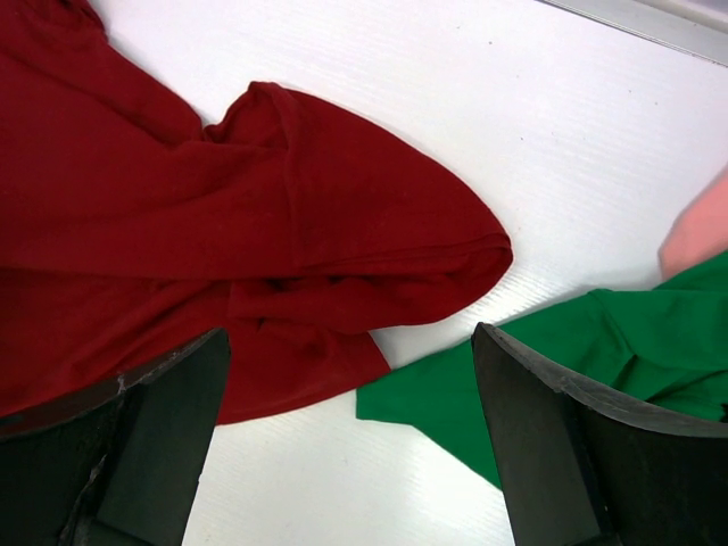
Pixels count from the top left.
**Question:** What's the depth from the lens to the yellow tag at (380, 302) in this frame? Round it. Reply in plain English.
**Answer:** I can't answer that: there isn't a yellow tag in the photo.

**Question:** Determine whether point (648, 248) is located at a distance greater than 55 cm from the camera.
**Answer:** no

